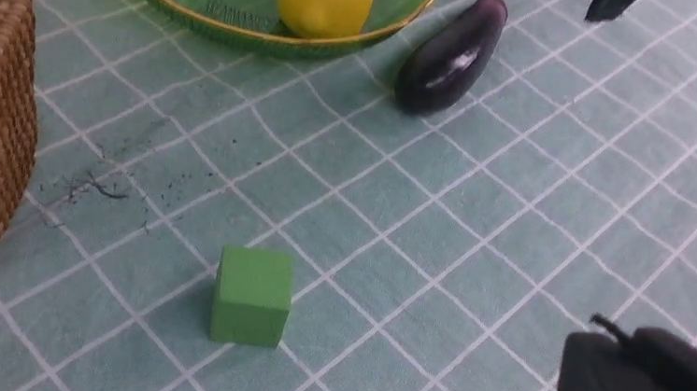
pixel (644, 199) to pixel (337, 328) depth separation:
5.2 inches
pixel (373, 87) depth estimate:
23.8 inches
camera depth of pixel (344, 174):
21.2 inches
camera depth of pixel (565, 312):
20.0 inches
